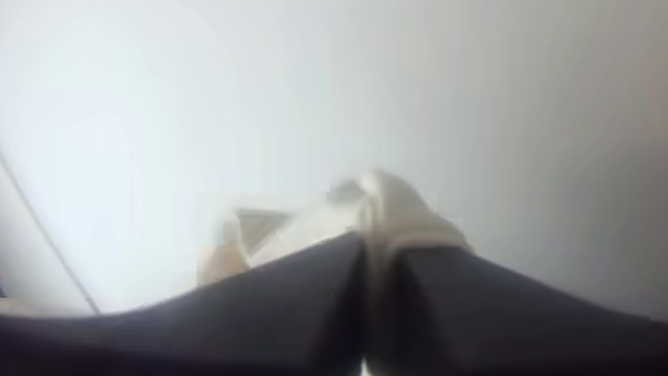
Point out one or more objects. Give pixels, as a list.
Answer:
- t-shirt [402,212]

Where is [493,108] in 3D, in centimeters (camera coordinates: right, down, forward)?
(18.6, -9.0, 64.3)

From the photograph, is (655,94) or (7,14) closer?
(655,94)

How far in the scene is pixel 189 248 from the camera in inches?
40.31

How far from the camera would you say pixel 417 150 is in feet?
2.346

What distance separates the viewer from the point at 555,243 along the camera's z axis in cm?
69.8

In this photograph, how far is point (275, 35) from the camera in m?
0.720

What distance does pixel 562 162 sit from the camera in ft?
2.100

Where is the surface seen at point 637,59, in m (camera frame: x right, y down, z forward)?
(0.325, -0.131, 0.542)

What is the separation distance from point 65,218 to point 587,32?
1112 millimetres

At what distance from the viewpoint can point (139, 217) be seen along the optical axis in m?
1.049

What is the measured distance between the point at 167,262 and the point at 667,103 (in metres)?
0.899

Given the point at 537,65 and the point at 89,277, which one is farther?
the point at 89,277

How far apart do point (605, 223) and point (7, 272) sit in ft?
5.326

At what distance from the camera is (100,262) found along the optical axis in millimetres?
1209

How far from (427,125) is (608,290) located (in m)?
0.335

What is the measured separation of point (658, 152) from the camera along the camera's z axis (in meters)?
0.583

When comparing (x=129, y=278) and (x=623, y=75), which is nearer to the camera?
(x=623, y=75)
